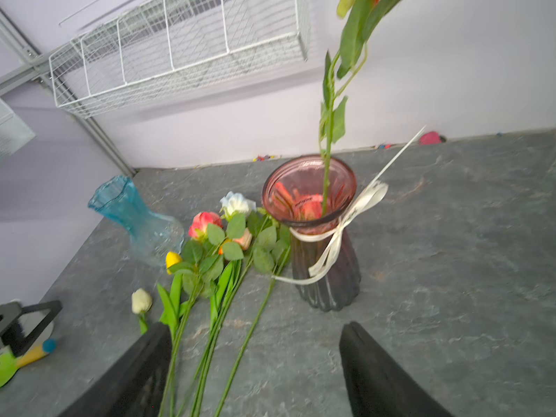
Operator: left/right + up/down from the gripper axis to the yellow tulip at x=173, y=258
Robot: left by 17.2 cm; down by 22.9 cm
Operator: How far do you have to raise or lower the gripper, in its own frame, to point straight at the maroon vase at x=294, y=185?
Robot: down by 2.1 cm
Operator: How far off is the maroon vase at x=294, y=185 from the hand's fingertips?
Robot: roughly 21.0 cm
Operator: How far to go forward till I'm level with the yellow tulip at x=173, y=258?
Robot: roughly 33.2 cm
